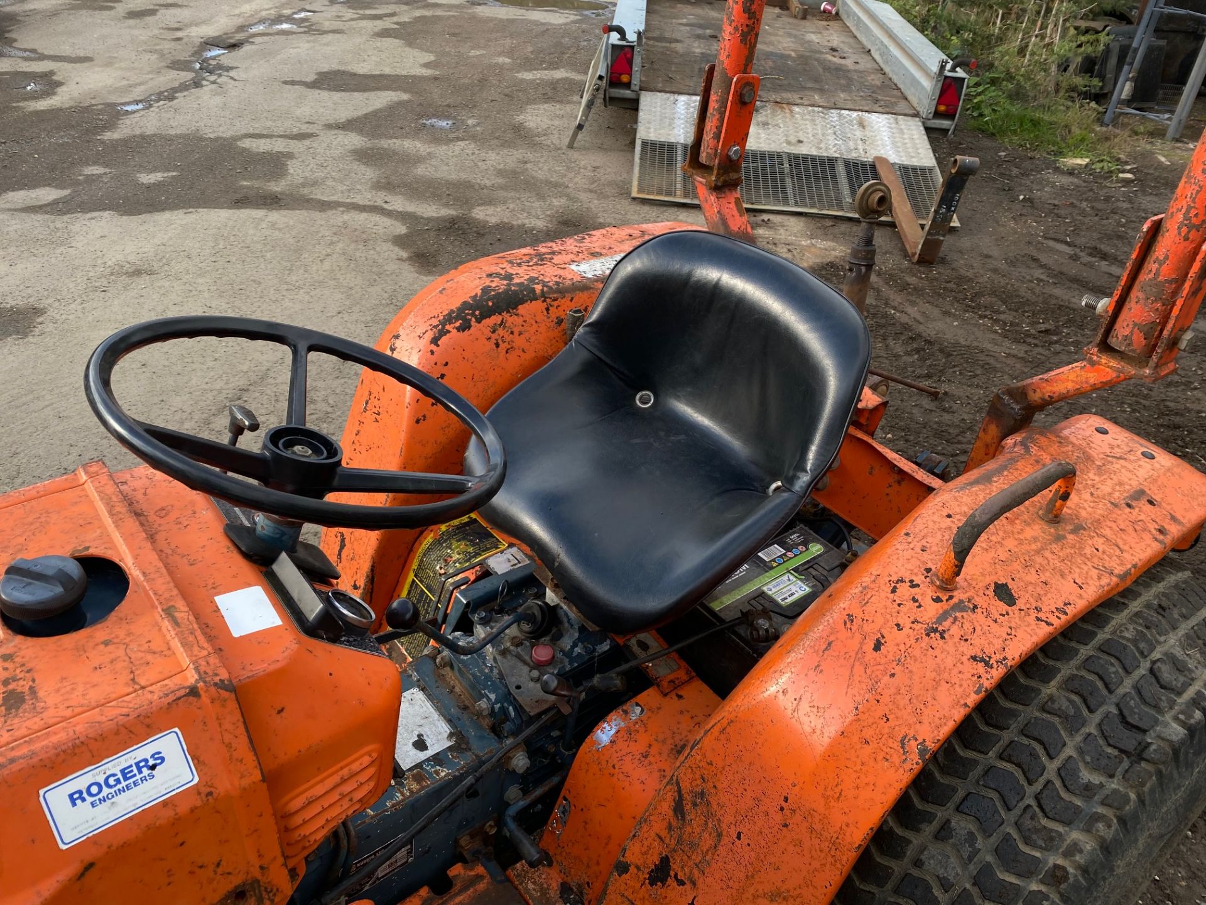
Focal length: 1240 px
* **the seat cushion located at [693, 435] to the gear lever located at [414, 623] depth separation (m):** 0.33
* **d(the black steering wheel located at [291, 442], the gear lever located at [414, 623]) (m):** 0.24
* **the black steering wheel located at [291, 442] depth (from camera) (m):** 1.11
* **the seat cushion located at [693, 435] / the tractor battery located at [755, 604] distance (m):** 0.23
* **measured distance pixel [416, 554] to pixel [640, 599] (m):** 0.39
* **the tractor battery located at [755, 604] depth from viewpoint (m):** 1.48
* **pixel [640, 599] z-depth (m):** 1.33
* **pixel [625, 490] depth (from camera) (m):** 1.49
